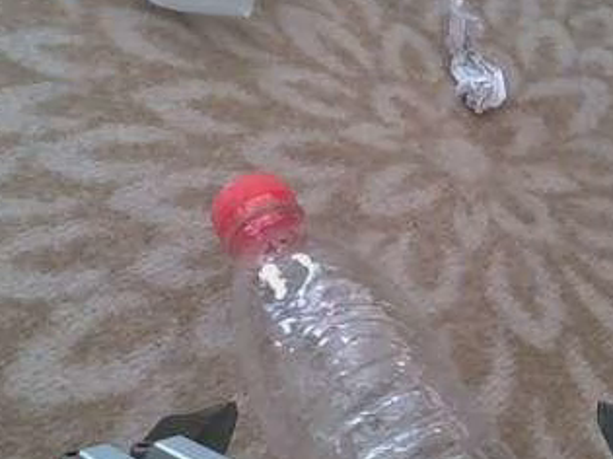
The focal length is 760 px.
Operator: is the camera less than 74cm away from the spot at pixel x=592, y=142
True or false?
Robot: True
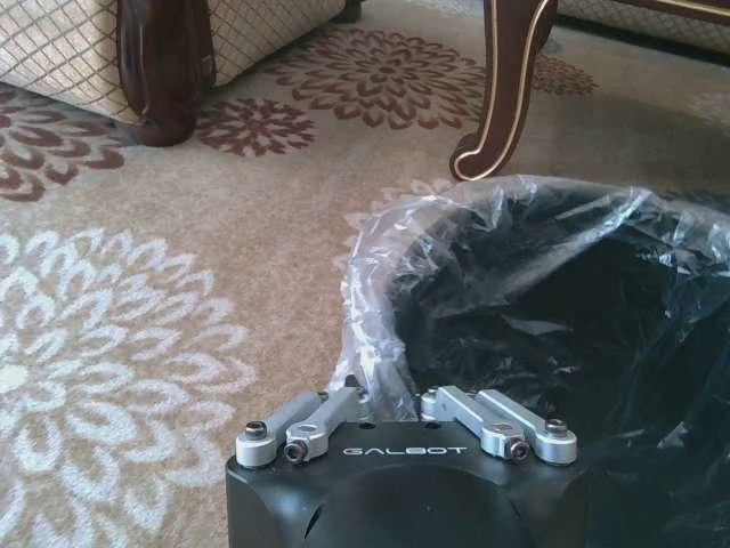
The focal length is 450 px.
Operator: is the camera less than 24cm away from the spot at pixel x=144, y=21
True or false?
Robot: False
